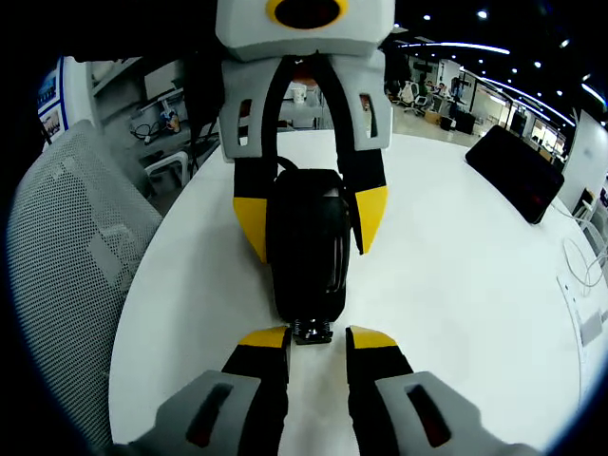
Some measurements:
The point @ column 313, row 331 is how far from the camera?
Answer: ~0.11 m
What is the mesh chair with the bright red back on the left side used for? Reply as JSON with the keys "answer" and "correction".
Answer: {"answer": "It appears to be for sitting at the table.", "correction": "The mesh chair back is grey, not bright red."}
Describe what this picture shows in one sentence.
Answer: Two grippers with yellow-and-black fingers are around a shiny black object over a white table, with a grey mesh chair on the left and an office-like room in the background.
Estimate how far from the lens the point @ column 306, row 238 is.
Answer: ~0.10 m
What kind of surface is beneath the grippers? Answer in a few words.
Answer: A white tabletop
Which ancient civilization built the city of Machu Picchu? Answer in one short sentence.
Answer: The Inca built Machu Picchu.
